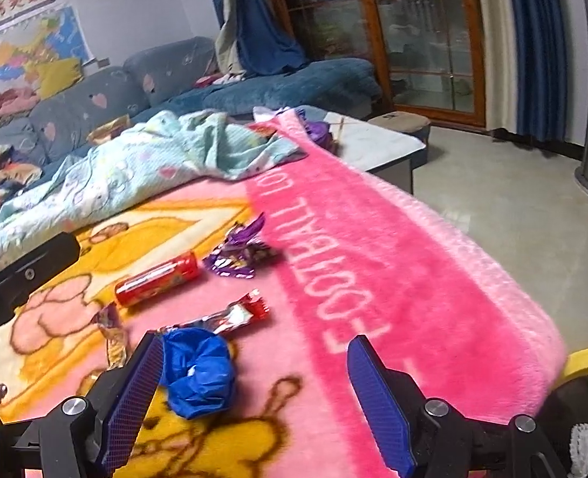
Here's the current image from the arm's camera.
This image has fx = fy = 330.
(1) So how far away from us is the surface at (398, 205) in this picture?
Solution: 38.4 centimeters
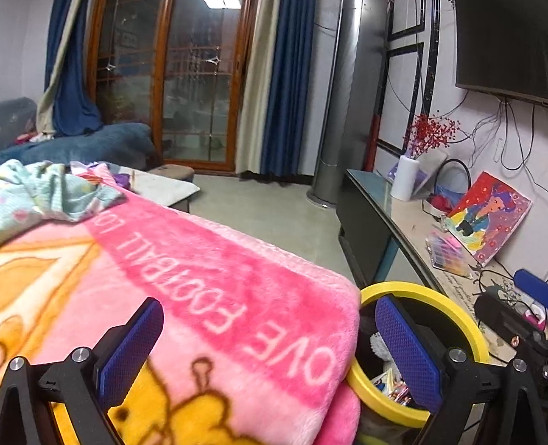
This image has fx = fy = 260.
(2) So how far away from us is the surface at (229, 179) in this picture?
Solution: 229.5 centimeters
